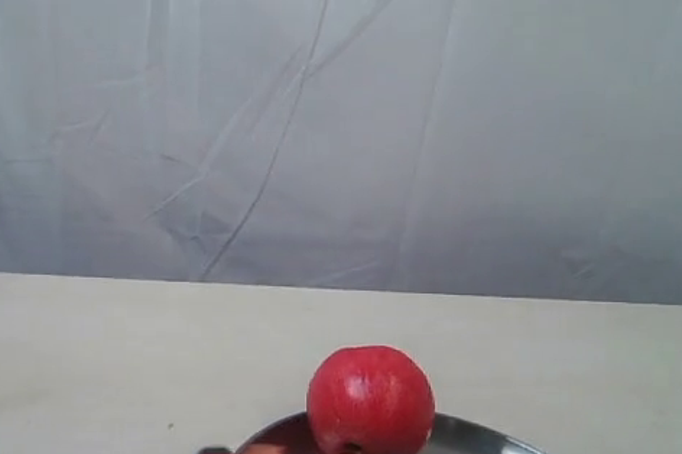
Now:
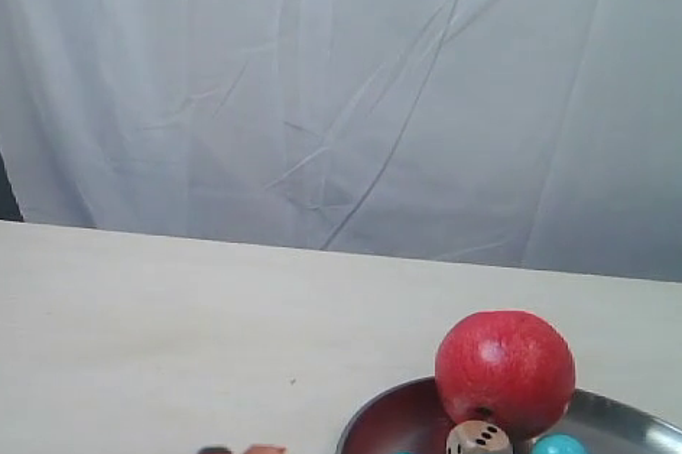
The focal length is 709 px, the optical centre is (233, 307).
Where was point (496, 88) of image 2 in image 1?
[358, 121]
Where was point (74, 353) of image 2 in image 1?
out of view
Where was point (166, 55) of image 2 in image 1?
[31, 89]
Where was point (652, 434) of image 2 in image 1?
[507, 453]
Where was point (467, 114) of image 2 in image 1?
[333, 146]
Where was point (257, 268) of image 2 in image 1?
[135, 305]
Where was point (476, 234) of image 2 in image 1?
[348, 258]
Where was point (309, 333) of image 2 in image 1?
[188, 372]
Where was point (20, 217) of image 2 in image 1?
out of view
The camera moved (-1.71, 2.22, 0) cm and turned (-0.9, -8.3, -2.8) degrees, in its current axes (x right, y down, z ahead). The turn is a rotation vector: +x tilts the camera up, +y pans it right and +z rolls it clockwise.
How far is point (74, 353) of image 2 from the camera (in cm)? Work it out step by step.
In image 1: out of view, so can't triangulate
Estimated depth: about 49.7 cm
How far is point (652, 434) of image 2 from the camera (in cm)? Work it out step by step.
In image 1: (507, 453)
Lens distortion: small
With the camera's turn undone = (507, 453) rotated by (0.9, 8.3, 2.8) degrees = (624, 468)
Shift in y = 468 - 434 = 34 px
Pixels from centre = 468 - 307 = 161 px
Depth = (focal length * move down - pixels from centre * move ahead) / shift = (709 * 2.22 - 161 * 0) / 34 = (1573.98 - 0) / 34 = 1573.98 / 34 = 46.3 cm
